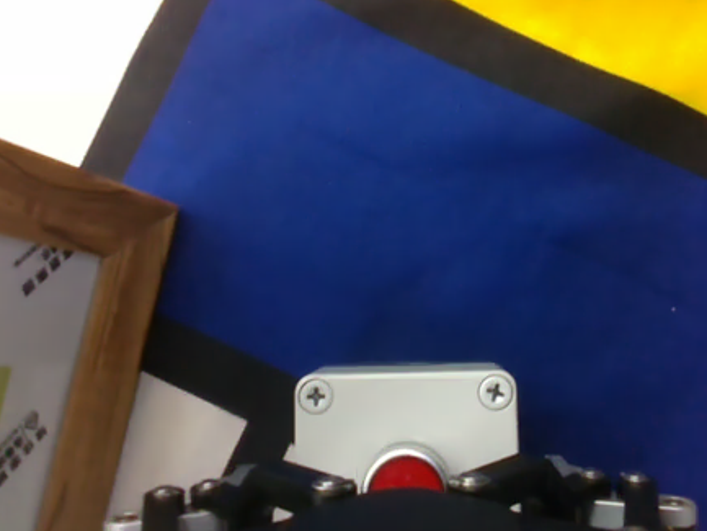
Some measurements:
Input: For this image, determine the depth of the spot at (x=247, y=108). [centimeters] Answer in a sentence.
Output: The spot at (x=247, y=108) appears at a camera distance of 34.2 centimeters.
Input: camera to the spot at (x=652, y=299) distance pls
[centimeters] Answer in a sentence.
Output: The z-distance from the camera to the spot at (x=652, y=299) is 32.0 centimeters.
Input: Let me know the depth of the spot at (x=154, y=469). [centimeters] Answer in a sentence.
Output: The z-distance from the camera to the spot at (x=154, y=469) is 33.4 centimeters.
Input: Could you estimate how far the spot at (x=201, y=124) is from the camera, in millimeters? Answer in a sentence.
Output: Measured from the camera, the spot at (x=201, y=124) is 344 millimeters away.
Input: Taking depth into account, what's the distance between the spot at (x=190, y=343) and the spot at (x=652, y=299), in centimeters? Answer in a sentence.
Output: The distance separating the spot at (x=190, y=343) and the spot at (x=652, y=299) is roughly 20.7 centimeters.
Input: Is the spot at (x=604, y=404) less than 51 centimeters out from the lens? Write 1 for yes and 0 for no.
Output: 1
